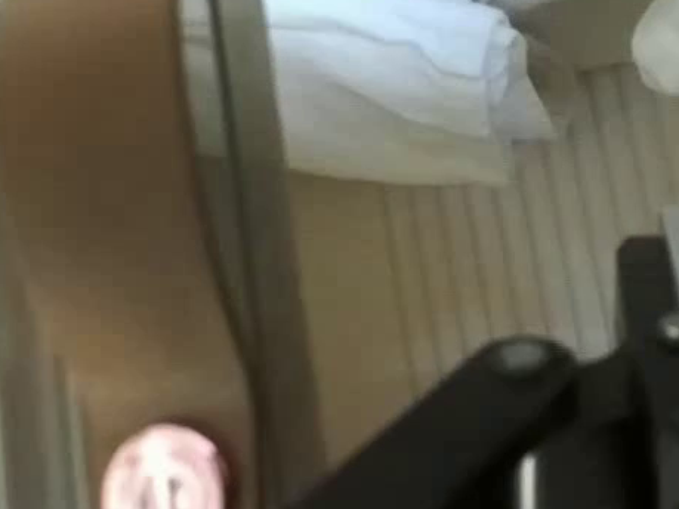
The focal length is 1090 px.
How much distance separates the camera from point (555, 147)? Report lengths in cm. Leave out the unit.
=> 39.4
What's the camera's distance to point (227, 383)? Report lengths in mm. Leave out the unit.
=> 119
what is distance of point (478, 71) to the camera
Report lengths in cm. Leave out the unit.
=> 27.2
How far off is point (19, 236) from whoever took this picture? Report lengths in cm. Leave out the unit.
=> 11.8
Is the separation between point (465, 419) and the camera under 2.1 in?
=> no
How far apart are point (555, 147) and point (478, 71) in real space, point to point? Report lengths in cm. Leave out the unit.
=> 13.0
